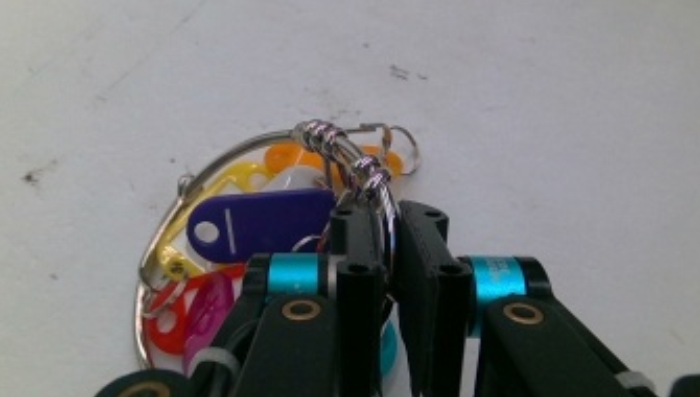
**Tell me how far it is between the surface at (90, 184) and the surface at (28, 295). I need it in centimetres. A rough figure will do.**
Roughly 4 cm in a straight line.

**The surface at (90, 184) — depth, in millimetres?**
Depth: 159 mm.

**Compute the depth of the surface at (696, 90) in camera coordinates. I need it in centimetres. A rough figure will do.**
Around 18 cm.

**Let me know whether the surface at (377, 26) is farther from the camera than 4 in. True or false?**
true

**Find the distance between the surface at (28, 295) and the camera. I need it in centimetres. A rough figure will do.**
I'd estimate 14 cm.

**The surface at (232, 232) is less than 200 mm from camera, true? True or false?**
true

